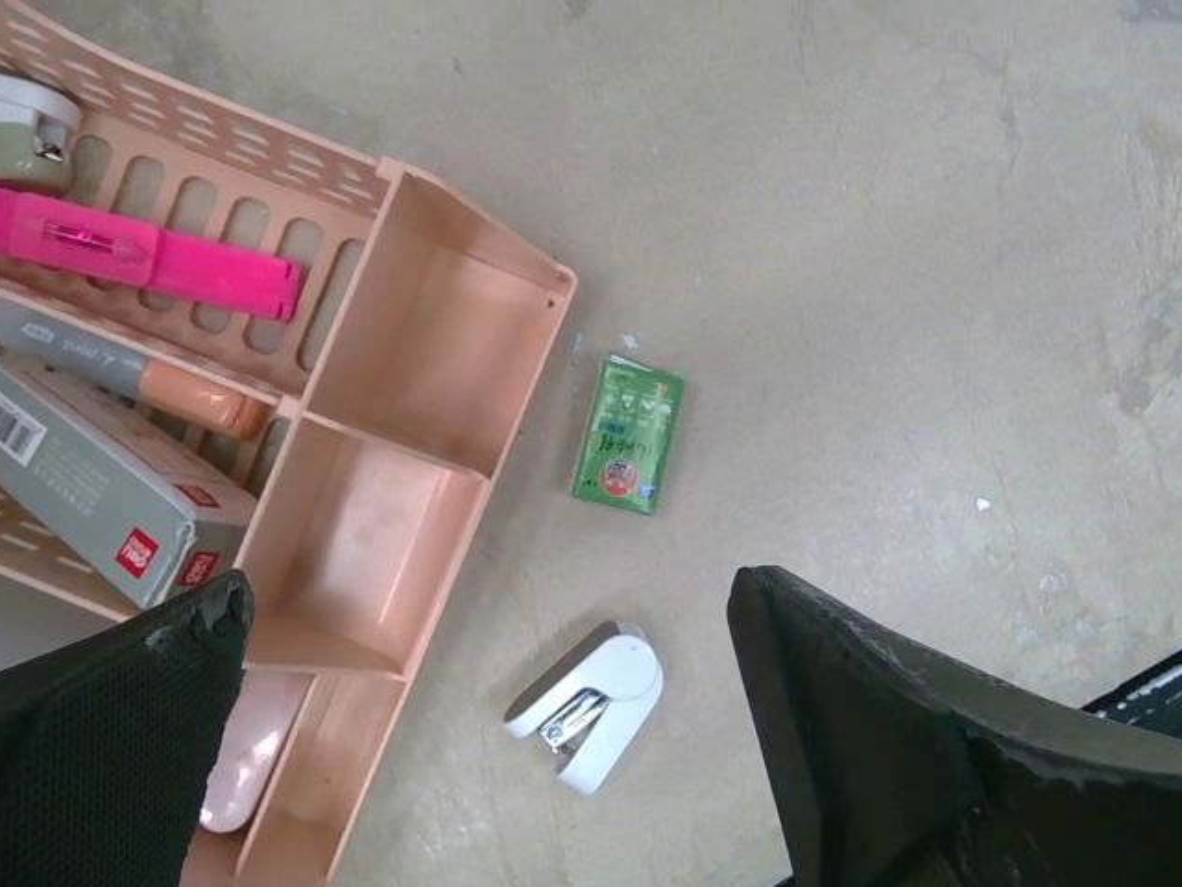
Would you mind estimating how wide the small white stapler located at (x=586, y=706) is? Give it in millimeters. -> 55 mm
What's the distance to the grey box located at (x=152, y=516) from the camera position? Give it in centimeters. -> 24.7 cm
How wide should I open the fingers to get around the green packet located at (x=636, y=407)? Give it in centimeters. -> 3.4 cm
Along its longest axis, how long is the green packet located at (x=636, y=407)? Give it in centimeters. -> 5.6 cm
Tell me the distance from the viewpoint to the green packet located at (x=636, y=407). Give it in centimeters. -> 31.3 cm
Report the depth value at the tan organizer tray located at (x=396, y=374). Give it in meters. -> 0.328 m
